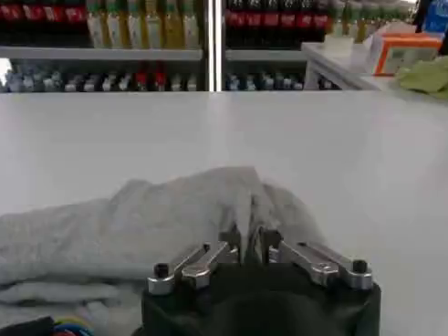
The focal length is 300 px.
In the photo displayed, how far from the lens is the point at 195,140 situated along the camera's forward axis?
41.1cm

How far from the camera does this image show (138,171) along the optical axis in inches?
13.49

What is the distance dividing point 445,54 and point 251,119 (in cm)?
97.5

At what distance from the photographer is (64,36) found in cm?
123.1

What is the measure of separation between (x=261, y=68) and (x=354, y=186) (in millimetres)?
1287

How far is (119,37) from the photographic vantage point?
122.3 centimetres

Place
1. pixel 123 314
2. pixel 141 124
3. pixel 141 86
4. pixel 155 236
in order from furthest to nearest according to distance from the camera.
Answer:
1. pixel 141 86
2. pixel 141 124
3. pixel 155 236
4. pixel 123 314

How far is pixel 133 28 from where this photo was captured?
3.981 feet

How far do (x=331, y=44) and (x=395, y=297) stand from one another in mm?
999

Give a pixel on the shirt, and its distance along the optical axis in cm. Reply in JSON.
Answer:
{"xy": [131, 228], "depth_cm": 24.8}

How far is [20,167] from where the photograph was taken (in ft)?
1.137

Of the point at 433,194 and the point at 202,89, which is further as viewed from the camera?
the point at 202,89

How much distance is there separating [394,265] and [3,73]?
1855mm

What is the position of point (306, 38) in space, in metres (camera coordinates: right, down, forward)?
(0.357, -0.558, 1.293)

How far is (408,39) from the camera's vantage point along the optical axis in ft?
2.313

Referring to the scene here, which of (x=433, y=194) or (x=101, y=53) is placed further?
(x=101, y=53)

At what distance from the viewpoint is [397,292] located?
0.209 m

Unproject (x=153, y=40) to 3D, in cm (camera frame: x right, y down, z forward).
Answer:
(-27.9, -50.9, 123.6)
